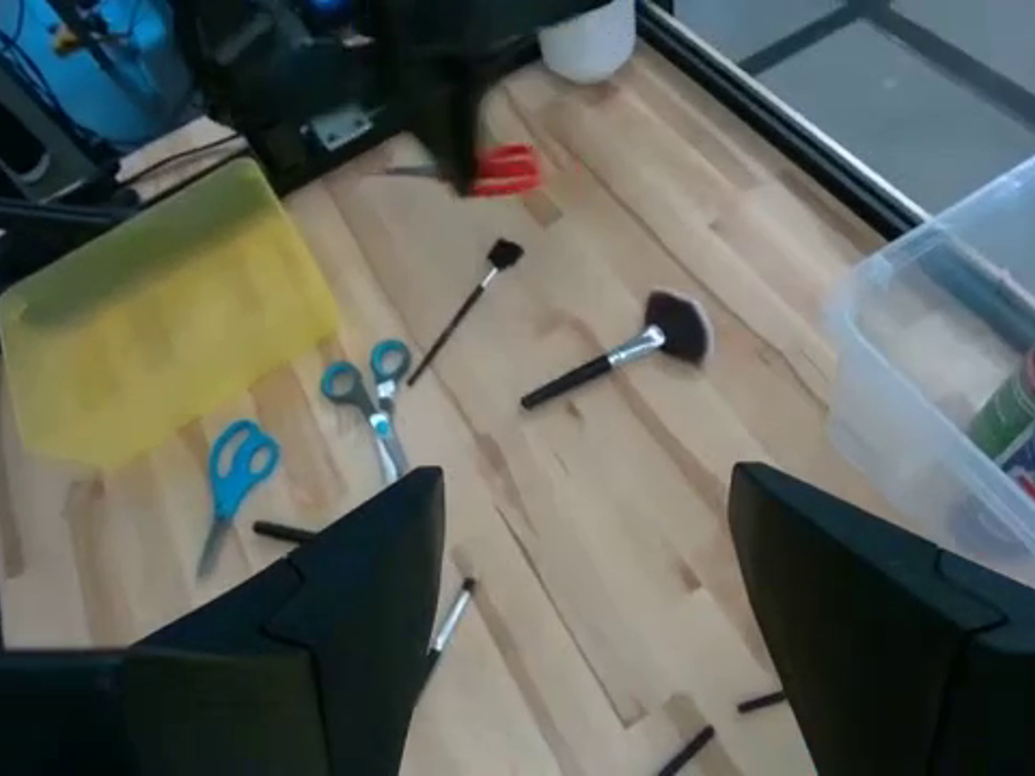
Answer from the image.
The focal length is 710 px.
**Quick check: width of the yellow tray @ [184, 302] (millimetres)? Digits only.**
260

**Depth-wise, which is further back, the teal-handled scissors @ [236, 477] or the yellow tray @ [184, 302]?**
yellow tray

